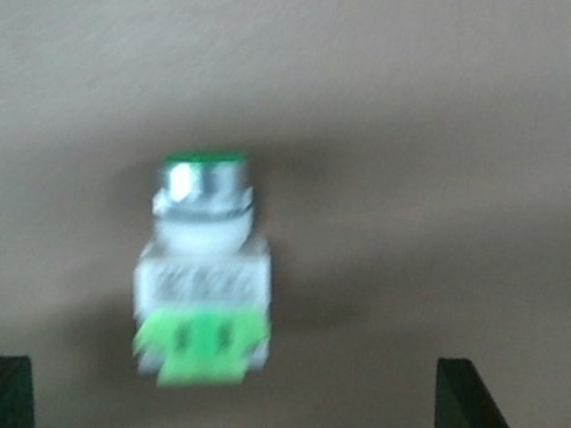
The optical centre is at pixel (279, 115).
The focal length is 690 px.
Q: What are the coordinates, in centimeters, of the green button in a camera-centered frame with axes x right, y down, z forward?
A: -2.0, 4.6, 18.3
